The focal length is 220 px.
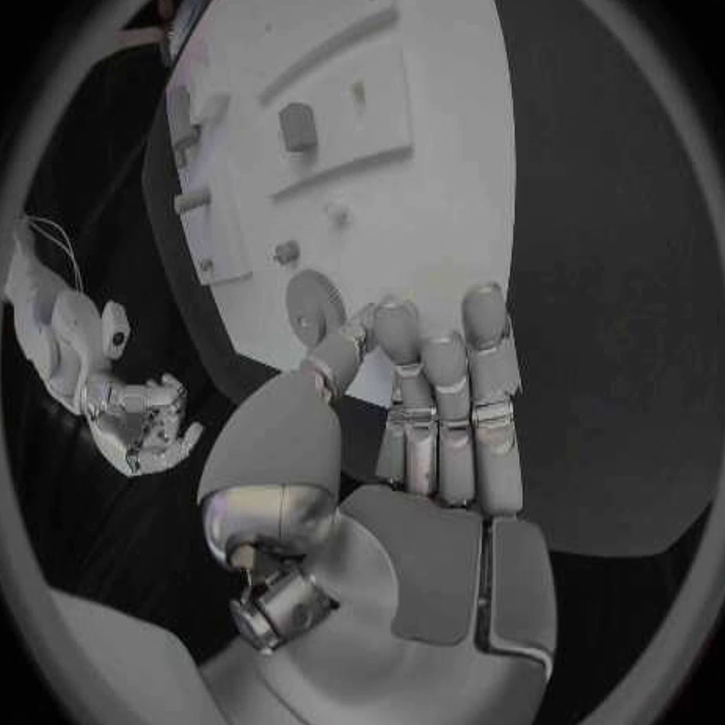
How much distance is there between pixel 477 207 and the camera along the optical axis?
89 millimetres

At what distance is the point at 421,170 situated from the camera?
0.306 ft

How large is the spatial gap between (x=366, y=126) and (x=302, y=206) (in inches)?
2.78

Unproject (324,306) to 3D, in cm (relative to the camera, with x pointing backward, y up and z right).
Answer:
(-16.2, 3.5, -3.0)

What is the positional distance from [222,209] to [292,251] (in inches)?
3.98

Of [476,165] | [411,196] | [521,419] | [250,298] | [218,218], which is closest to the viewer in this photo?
[476,165]

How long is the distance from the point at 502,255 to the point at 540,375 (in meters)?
0.072

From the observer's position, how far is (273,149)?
0.398 feet

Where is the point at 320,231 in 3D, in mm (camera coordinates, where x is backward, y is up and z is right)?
(-143, 76, -31)

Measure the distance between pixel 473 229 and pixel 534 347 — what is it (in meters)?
0.071

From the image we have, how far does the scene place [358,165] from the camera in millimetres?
108

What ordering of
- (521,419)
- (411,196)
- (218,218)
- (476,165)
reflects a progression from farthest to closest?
(218,218) → (521,419) → (411,196) → (476,165)

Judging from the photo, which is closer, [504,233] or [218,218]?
[504,233]

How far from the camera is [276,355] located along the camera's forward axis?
0.874 feet

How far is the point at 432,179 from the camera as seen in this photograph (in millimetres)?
93

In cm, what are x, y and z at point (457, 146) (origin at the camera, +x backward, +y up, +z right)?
(-7.8, 8.5, 4.6)

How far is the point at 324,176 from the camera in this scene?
12.1 cm

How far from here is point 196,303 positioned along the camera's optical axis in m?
0.374

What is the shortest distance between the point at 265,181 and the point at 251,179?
23 millimetres

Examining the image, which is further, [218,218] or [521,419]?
[218,218]

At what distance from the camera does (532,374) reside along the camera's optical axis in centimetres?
11.6

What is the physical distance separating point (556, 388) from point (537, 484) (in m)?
0.094
